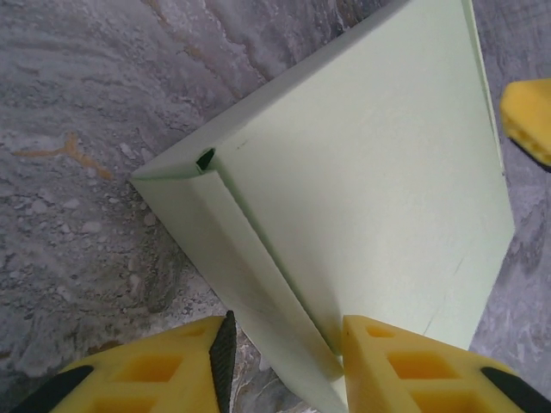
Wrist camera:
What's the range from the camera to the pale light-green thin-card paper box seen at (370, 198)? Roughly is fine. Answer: 10 cm.
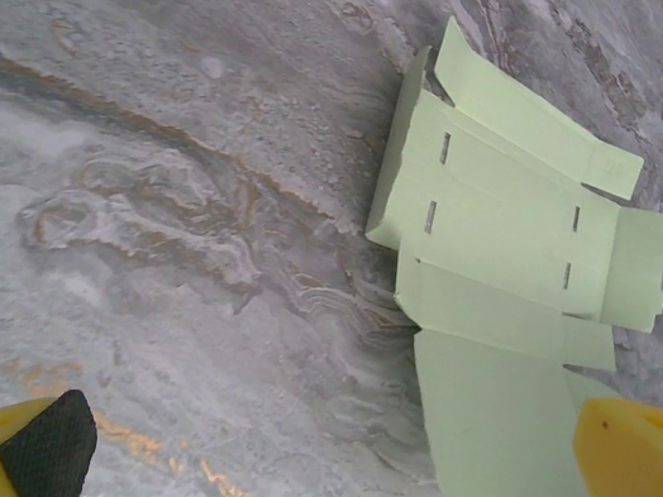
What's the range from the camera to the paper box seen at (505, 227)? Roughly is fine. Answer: 34 cm.
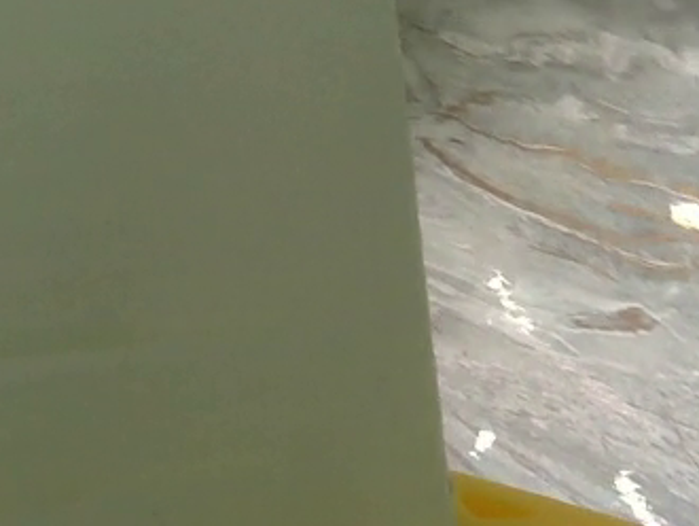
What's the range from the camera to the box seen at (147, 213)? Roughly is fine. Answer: 6 cm.
